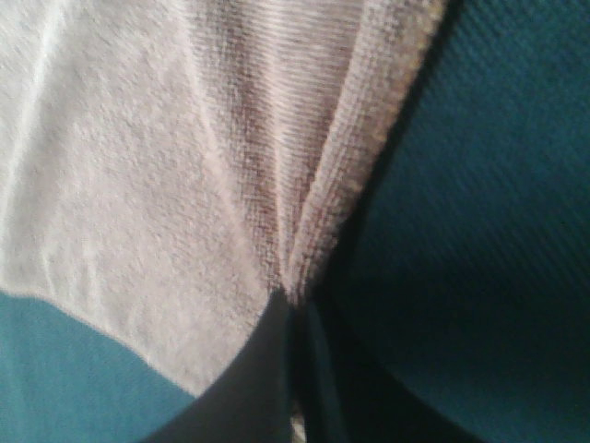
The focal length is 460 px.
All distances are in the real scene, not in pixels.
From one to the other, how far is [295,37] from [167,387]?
0.129m

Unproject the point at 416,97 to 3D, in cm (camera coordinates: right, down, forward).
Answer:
(2.5, -2.3, 9.6)

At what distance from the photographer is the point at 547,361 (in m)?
0.096

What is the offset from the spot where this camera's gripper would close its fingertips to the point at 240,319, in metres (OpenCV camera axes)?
(-0.016, 0.002, 0.016)

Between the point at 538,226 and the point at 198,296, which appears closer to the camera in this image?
the point at 538,226

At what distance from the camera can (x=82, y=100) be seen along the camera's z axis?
0.146 meters

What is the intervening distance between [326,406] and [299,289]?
4.8 cm

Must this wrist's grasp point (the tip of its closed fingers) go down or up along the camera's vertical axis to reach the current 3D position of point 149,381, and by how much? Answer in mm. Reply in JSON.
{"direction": "down", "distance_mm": 34}

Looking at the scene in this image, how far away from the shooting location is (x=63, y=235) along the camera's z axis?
0.175m

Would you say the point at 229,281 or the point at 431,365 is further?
the point at 229,281

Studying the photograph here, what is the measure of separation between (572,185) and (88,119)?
133 millimetres

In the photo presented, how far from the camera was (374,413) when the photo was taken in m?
0.066

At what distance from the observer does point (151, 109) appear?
135mm

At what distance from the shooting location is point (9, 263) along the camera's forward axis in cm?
20.0

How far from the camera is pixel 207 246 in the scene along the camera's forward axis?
137 millimetres

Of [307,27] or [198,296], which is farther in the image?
[198,296]

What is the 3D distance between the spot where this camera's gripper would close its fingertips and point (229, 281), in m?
0.027

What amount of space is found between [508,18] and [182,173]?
92 mm

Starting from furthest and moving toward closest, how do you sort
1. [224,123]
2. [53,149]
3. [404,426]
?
[53,149] > [224,123] > [404,426]

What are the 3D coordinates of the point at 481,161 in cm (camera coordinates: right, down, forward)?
(3.7, -0.9, 9.2)

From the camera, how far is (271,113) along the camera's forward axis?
11.4 centimetres

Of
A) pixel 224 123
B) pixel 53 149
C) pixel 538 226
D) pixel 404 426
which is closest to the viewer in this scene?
pixel 404 426

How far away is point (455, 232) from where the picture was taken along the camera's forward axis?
0.097 m

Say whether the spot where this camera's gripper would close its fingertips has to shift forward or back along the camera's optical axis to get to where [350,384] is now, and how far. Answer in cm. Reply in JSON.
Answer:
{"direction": "back", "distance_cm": 4.5}

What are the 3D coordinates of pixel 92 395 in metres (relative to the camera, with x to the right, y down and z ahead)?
(-0.087, 0.082, 0.201)

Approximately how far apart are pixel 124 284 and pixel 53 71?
0.240 feet

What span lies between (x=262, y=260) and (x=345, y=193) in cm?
3.3
